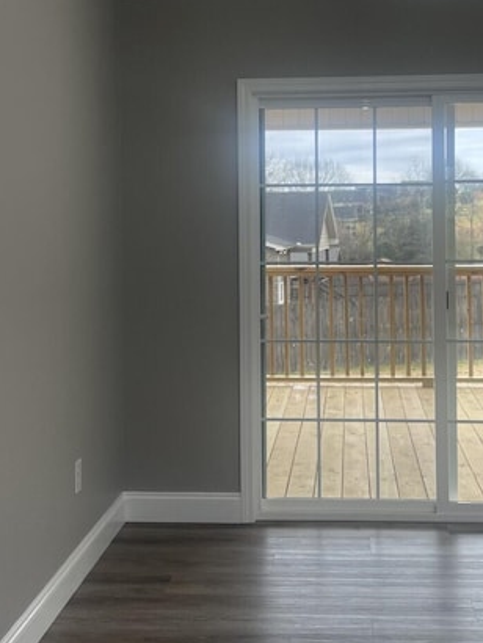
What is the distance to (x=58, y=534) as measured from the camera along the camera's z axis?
316cm

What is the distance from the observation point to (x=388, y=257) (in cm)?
387

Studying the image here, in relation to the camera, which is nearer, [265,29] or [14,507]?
[14,507]

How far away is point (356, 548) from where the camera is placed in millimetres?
3618

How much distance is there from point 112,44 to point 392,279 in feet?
5.79

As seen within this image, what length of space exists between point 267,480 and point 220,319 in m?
0.83

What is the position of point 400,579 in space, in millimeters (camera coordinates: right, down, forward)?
(633, 1001, 3282)

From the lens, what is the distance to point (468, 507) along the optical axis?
3.89 meters

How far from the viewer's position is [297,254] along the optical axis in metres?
3.92

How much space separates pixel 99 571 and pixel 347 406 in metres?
1.34

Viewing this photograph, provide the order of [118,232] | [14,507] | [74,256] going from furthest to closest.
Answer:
[118,232]
[74,256]
[14,507]

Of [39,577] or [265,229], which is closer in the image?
[39,577]

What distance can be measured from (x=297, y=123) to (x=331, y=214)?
0.48 metres

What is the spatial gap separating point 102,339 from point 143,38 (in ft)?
4.81

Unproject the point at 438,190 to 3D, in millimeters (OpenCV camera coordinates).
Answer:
(958, -638, 3781)

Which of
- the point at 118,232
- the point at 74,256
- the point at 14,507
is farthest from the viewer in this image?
the point at 118,232

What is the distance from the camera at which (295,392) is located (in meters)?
3.99

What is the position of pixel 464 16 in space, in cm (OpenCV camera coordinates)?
(107, -145, 359)

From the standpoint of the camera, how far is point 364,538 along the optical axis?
3.73 m

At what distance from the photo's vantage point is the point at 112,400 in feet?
12.5

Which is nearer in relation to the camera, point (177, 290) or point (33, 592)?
point (33, 592)

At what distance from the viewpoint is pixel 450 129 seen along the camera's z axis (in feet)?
12.3

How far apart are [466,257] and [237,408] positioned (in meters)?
1.33
